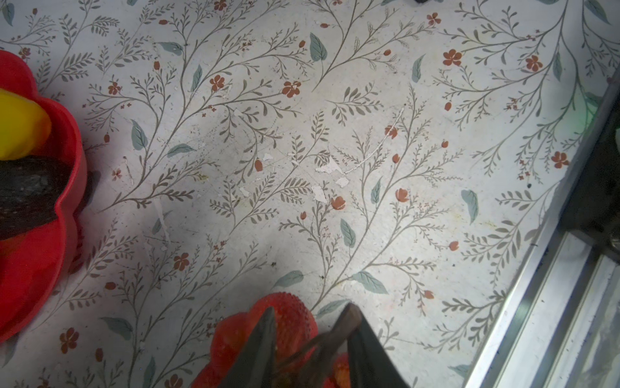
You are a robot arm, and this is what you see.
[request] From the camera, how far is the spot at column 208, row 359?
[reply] 6.8 inches.
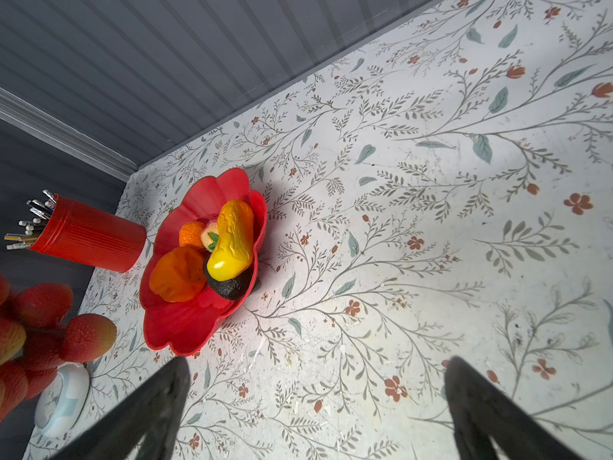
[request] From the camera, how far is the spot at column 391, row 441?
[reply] 8.5 inches.
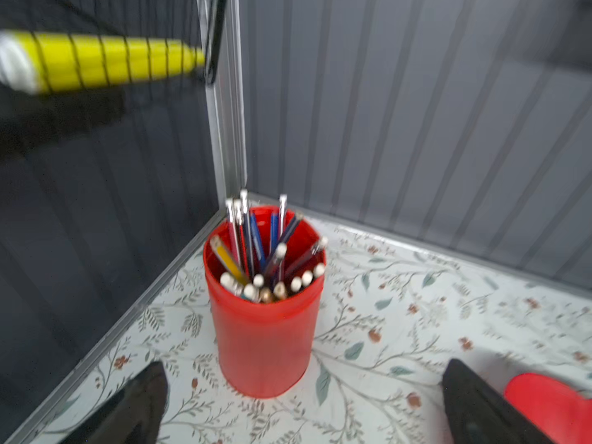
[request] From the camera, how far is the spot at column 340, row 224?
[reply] 20.1 inches.
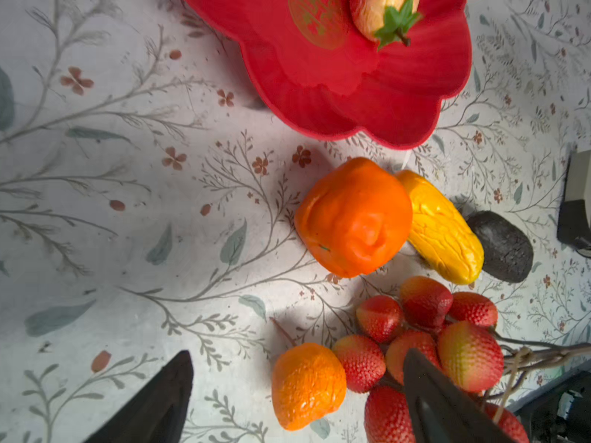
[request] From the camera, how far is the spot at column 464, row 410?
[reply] 2.6 inches.
